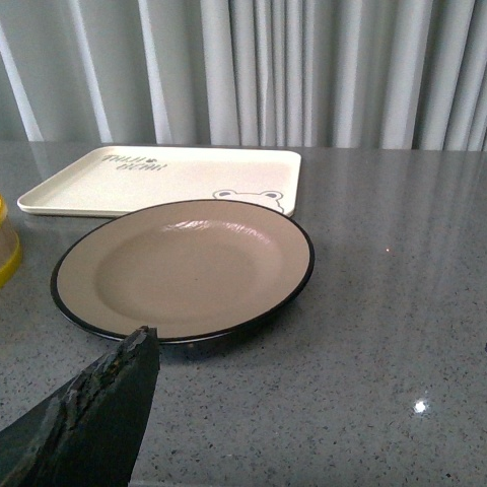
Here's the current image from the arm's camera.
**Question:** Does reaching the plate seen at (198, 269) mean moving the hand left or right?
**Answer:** Left.

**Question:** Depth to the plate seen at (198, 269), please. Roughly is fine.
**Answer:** ~39 cm.

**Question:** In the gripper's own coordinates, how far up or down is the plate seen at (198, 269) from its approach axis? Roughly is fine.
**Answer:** 14 cm down.

